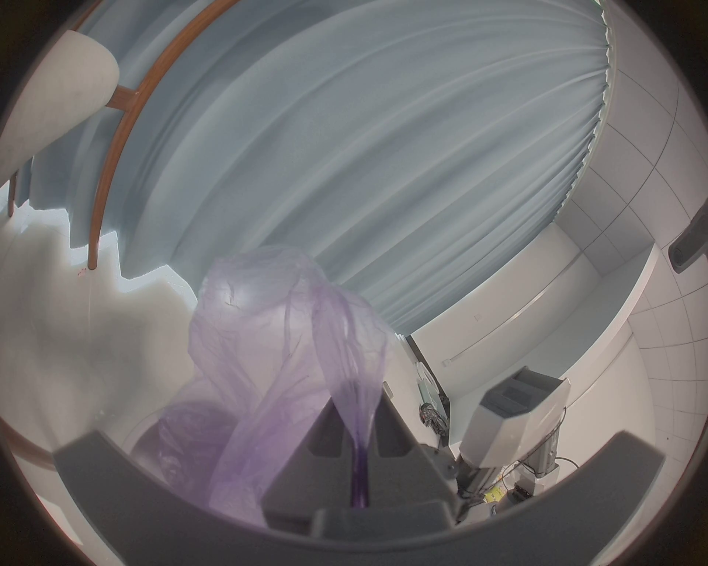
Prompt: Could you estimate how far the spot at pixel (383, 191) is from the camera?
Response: 1.5 feet

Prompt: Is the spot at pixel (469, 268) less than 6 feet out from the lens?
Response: yes

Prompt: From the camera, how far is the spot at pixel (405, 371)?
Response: 5.4 feet

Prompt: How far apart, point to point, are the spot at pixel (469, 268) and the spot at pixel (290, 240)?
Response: 4.6 feet

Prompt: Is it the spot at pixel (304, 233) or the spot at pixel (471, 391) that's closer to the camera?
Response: the spot at pixel (304, 233)

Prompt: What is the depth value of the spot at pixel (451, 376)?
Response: 6.9 feet

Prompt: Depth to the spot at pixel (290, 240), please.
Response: 1.7 feet

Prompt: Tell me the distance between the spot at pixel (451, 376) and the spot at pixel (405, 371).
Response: 3.1 feet

